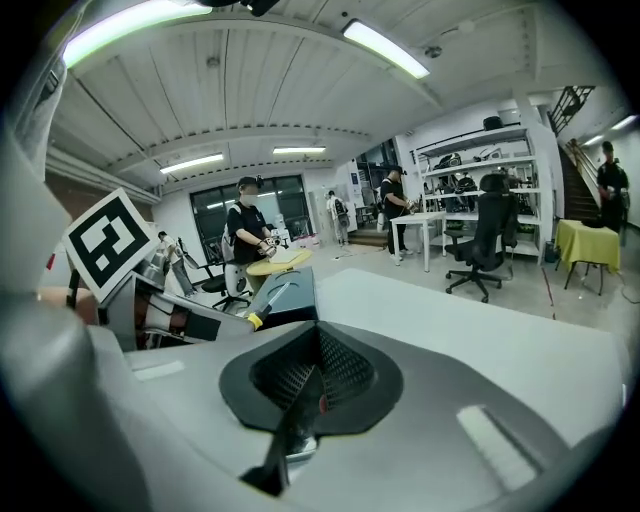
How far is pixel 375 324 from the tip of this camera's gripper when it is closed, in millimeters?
228

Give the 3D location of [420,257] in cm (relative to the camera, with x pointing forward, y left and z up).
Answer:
(236.7, -181.9, -14.2)

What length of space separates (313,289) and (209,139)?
312.3 centimetres

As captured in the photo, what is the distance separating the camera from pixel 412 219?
1880 mm

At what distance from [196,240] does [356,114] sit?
16.775 ft

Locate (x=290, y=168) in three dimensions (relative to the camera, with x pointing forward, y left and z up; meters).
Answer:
(4.541, 0.891, 2.650)

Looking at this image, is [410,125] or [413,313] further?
[410,125]

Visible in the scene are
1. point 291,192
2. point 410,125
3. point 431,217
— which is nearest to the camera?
point 431,217

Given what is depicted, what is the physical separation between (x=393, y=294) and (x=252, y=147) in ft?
13.033

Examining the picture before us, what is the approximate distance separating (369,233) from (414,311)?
13.523 ft

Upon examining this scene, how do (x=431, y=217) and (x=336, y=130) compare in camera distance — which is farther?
(x=336, y=130)

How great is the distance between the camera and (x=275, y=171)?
4420 mm

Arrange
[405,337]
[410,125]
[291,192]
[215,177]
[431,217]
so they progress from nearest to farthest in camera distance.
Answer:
[405,337], [431,217], [410,125], [215,177], [291,192]

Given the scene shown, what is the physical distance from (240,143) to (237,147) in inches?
7.19

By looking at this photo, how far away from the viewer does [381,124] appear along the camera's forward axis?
2.840m

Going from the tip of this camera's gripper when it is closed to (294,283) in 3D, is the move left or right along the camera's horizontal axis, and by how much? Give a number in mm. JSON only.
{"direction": "left", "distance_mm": 54}

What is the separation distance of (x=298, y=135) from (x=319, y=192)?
205.9 centimetres

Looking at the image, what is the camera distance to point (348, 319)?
309 millimetres

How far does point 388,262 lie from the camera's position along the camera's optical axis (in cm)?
254.7

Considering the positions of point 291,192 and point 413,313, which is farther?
point 291,192

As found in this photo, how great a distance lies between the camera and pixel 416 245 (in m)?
2.930

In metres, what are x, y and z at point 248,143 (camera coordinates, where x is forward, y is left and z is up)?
(2.706, 1.503, 2.304)

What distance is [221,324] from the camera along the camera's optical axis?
123 mm

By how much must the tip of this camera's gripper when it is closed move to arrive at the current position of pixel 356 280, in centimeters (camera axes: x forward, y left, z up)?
(37.0, -13.3, -4.8)

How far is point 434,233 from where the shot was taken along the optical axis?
2738 millimetres

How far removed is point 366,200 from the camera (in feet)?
19.407

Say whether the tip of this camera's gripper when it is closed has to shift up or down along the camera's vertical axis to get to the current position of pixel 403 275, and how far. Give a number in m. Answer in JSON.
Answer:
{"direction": "down", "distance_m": 0.319}
